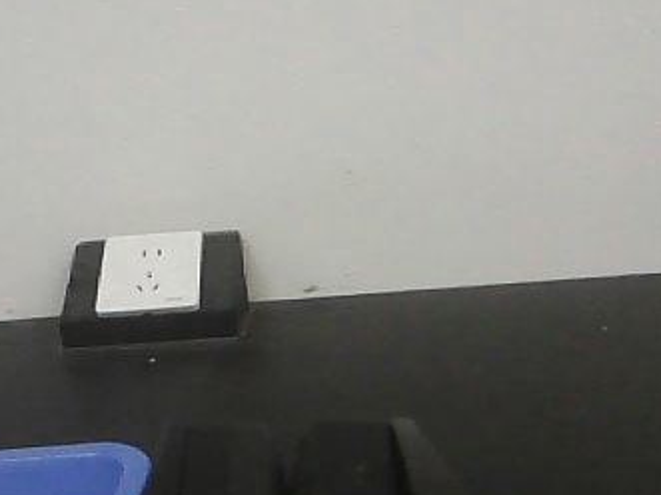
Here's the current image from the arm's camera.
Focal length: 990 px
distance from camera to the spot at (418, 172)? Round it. 87 cm
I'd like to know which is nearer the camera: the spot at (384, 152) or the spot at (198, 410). the spot at (198, 410)
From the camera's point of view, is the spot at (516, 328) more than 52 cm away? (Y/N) Y
